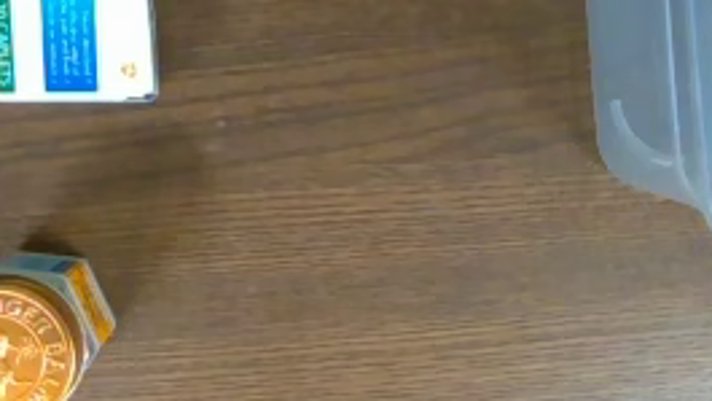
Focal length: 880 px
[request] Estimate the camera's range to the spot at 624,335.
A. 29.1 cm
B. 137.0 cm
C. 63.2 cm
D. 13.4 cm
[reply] A
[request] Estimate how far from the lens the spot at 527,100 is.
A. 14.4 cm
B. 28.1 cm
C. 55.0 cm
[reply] B
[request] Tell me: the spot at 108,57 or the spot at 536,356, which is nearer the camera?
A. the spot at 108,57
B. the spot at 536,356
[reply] A
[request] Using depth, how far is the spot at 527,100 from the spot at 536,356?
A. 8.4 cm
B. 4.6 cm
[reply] A
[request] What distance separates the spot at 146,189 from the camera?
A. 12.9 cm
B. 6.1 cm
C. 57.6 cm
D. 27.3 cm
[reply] D
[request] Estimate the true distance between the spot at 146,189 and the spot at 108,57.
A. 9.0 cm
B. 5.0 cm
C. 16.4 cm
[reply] B
